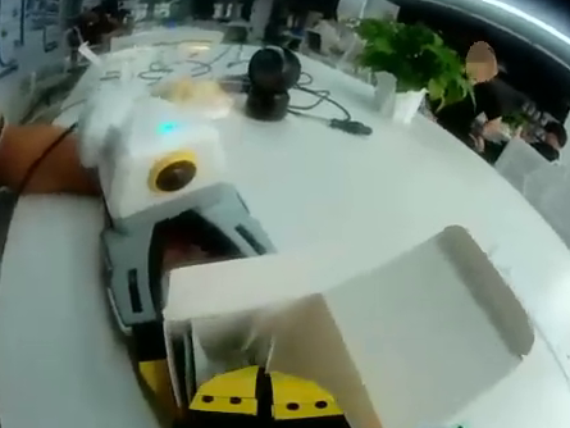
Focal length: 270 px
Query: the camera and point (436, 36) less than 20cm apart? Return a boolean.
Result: False
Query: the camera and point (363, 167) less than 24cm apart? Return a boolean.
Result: False
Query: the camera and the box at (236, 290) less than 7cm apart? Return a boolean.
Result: False
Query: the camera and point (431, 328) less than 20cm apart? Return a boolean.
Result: True
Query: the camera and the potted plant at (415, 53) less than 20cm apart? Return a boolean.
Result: False
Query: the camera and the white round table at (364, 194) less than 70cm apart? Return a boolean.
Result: True
